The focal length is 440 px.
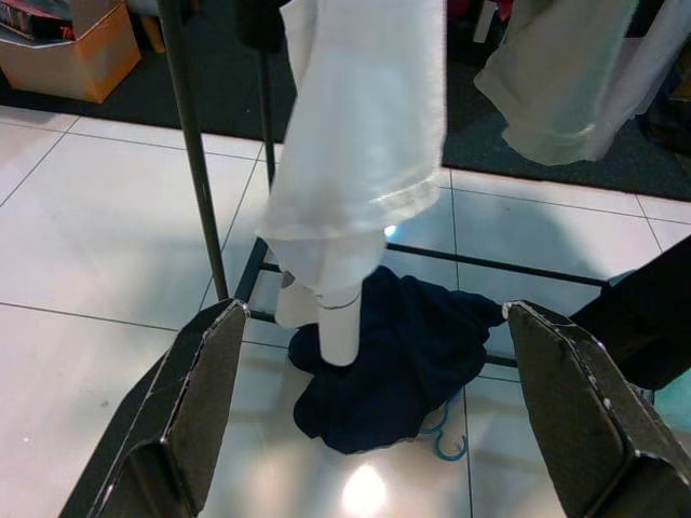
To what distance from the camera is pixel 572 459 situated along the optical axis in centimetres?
7.7

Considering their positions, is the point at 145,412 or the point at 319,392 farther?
the point at 319,392

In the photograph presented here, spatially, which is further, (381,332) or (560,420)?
(381,332)

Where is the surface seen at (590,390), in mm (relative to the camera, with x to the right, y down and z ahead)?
(41, 23, 73)

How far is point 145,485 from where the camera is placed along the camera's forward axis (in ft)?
0.22

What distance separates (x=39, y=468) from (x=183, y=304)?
0.36m

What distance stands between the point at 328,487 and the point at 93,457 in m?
0.77

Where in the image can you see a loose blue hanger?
(439, 451)

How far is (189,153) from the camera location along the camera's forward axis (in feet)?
1.71

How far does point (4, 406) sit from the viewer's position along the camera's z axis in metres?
0.76

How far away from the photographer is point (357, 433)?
0.77 meters

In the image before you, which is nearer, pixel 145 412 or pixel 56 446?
pixel 145 412

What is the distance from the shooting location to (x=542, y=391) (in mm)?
90

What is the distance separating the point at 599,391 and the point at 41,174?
1.36 metres

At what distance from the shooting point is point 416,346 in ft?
2.53

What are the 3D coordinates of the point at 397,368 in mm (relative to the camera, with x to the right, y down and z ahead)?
(88, 200, 766)

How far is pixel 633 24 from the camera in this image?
1.572 ft

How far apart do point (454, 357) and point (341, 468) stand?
27.8 centimetres
